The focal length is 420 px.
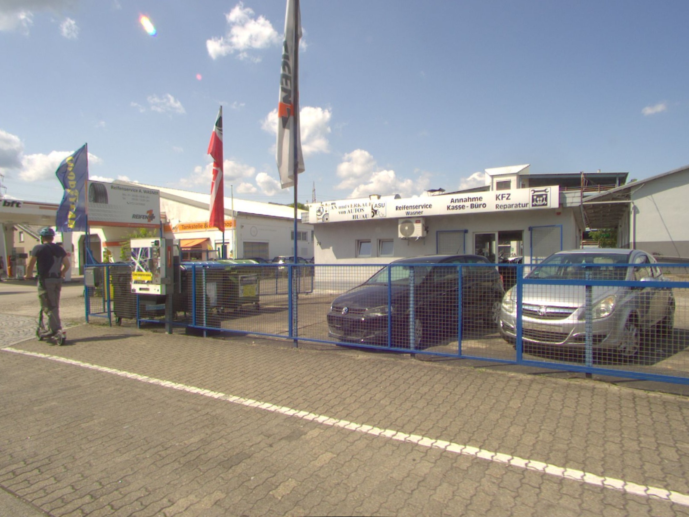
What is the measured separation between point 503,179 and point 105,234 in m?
62.1

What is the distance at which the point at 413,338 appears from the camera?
20.8 ft

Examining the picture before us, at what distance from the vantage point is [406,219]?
15674 millimetres

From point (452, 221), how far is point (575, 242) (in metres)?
4.93

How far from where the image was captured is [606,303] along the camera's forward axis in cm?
526

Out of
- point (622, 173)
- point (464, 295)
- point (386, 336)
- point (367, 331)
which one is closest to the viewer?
point (464, 295)

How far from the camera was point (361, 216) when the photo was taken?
1585 cm

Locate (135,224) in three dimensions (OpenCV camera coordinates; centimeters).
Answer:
(-533, -84, 1075)

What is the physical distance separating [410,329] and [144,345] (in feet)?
14.2

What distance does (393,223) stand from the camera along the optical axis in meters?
15.9

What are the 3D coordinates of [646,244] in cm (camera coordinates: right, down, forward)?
(1980, -87, 2783)

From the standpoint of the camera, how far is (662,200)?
27.4 metres

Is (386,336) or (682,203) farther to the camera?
(682,203)

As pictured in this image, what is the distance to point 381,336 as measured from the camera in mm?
6397

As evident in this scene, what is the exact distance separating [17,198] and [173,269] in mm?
24440

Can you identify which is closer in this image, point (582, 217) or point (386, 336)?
point (386, 336)

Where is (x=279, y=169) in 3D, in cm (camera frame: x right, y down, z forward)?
(-100, -132, 650)

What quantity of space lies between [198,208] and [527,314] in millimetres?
30888

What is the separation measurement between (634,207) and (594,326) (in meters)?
29.1

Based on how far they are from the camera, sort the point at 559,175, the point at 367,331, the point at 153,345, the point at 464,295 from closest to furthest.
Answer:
1. the point at 464,295
2. the point at 367,331
3. the point at 153,345
4. the point at 559,175

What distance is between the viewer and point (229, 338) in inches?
311

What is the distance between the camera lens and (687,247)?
2674 centimetres

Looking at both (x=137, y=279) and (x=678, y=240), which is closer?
(x=137, y=279)
